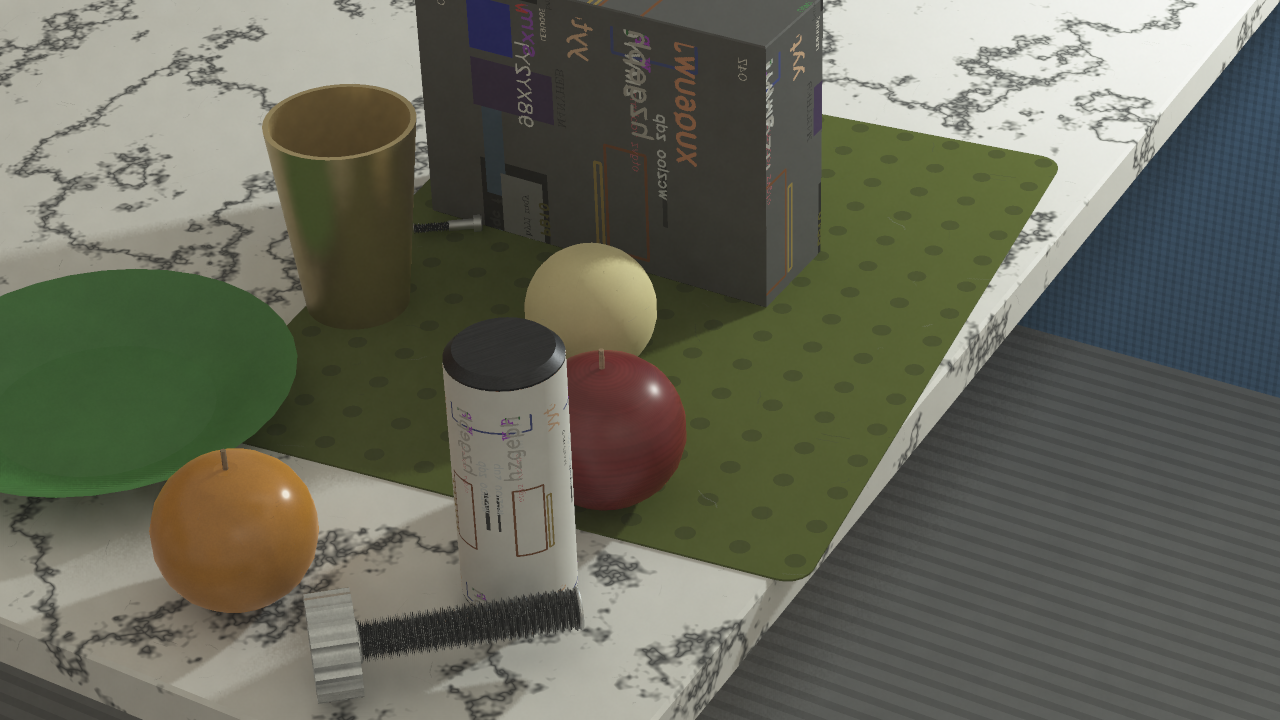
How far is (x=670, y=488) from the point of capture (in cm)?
128.1

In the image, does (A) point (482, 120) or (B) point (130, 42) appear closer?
(A) point (482, 120)

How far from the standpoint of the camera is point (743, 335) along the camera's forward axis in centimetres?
138.6

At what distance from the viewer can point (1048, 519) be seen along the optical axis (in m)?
2.55

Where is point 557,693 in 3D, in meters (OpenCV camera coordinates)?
(-0.036, 0.145, 1.165)

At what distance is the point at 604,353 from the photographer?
4.116 feet

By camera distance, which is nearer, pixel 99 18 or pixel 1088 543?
pixel 99 18

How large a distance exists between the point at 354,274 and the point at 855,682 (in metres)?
1.10

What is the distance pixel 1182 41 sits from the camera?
1.64 m

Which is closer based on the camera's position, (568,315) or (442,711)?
(442,711)

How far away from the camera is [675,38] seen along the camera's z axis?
134.5cm

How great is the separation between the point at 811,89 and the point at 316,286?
27.5 centimetres

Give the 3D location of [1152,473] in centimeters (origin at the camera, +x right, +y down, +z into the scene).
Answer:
(49.8, 11.0, 260.8)

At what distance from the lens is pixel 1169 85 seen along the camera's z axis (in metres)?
1.59

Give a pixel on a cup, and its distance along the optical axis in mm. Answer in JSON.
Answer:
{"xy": [347, 198], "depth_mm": 1346}

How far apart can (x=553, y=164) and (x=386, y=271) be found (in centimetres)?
11.3

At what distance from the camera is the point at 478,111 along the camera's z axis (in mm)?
1440

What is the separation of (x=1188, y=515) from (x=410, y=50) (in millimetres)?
1164
